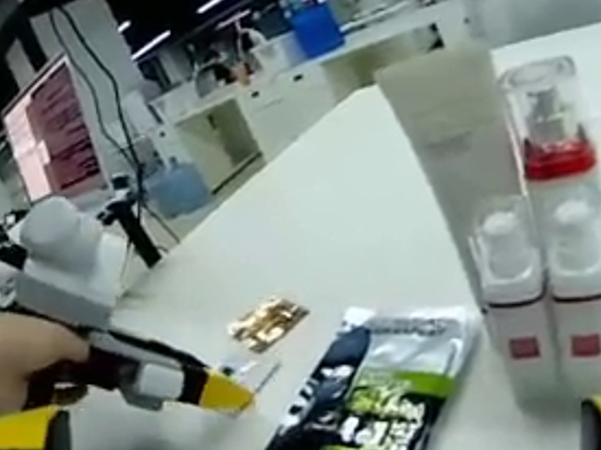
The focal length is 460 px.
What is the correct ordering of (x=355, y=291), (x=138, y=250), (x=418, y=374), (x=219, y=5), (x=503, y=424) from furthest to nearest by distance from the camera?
1. (x=219, y=5)
2. (x=138, y=250)
3. (x=355, y=291)
4. (x=418, y=374)
5. (x=503, y=424)

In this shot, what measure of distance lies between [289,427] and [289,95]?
109.98 inches

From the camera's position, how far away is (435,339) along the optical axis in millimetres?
302

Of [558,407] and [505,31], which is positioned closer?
[558,407]

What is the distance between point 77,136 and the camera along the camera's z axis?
64.5 cm

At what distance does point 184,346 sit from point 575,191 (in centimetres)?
40.0

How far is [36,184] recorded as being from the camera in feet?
2.59

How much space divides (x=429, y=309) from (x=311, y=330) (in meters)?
0.10

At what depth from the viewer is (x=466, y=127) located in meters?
0.21

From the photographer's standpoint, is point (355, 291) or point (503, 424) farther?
point (355, 291)

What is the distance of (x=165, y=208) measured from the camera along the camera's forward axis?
3807 mm

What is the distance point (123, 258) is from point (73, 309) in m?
0.05

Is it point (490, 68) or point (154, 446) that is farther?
point (154, 446)

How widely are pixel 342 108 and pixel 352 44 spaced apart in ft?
5.84

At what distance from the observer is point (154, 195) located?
12.395 feet

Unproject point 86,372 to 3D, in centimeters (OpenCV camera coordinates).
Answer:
(-13.6, 9.4, 25.7)

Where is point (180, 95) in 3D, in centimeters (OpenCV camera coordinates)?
(-107.3, -114.2, 385.2)

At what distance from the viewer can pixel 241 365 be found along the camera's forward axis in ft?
1.27

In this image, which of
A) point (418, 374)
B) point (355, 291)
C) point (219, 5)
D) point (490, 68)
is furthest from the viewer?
point (219, 5)

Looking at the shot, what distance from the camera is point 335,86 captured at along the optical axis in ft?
9.05

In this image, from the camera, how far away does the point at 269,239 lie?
2.007ft

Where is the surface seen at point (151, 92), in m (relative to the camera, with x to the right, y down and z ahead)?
(-1.443, -1.260, 4.131)

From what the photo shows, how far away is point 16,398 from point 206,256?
437 mm
